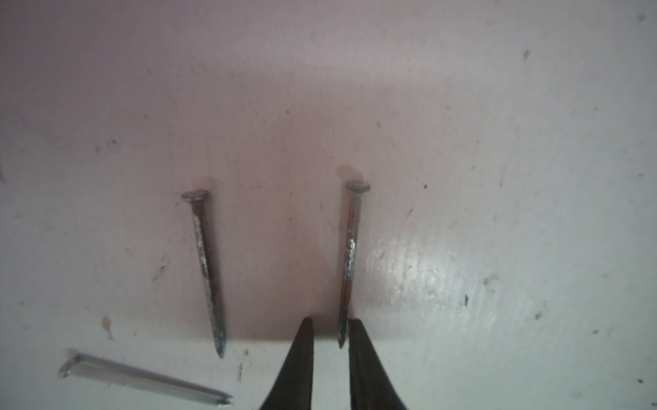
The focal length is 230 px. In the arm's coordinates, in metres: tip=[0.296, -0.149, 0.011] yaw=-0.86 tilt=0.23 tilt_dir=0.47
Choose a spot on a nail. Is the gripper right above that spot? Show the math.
Nail: at (357, 187)
Spot straight below the gripper: (329, 327)
Offset right in the picture ≈ 0.010 m
Offset up in the picture ≈ 0.057 m
Picture right, in the arm's axes = (cos(yaw), sin(yaw)) = (cos(-0.86), sin(-0.86)) = (0.652, -0.758)
Picture up, in the arm's axes = (-sin(yaw), cos(yaw)) = (0.758, 0.652)
Move = offset right × picture right + offset up × picture up = 0.010 × (0.652, -0.758) + 0.057 × (0.758, 0.652) = (0.050, 0.030) m
Goal = tip + move = (0.296, -0.149) + (0.050, 0.030) = (0.346, -0.119) m
Distance to move = √(0.050² + 0.030²) = 0.058 m
Lined up (within 0.02 m)? 0.058 ≥ 0.02, so no
